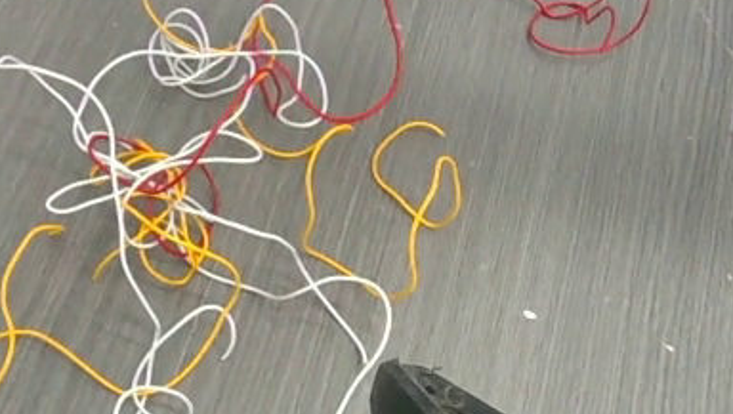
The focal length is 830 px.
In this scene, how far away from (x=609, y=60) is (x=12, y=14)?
0.323 meters

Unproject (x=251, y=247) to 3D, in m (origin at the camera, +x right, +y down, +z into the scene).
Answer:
(-0.056, 0.019, 0.389)

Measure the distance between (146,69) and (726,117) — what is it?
0.980 ft

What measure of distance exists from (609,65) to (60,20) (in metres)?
0.295

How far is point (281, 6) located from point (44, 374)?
9.44 inches

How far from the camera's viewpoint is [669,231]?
0.428 meters

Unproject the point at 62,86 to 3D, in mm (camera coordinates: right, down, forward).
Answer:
(-160, -64, 418)

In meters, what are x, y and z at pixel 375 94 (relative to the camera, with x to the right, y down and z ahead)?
(0.002, -0.058, 0.444)

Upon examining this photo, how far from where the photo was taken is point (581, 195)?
1.415 feet

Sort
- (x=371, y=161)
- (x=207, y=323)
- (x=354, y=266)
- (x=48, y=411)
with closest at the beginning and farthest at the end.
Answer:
(x=48, y=411) → (x=207, y=323) → (x=354, y=266) → (x=371, y=161)

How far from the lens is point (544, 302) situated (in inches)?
15.71

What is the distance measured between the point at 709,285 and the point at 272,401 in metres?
0.211

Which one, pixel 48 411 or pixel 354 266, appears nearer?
pixel 48 411

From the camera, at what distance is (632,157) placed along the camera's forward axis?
44.7cm

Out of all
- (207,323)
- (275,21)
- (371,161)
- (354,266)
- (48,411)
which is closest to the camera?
(48,411)

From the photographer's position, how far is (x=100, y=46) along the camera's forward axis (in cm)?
43.4

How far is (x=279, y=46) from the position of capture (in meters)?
0.451

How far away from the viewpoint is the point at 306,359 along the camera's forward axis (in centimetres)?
36.7

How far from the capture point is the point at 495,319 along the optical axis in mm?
391

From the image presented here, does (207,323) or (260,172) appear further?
(260,172)

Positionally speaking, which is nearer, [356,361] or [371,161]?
[356,361]

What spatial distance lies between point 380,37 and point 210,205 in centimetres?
13.7

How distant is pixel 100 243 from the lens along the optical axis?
14.89 inches
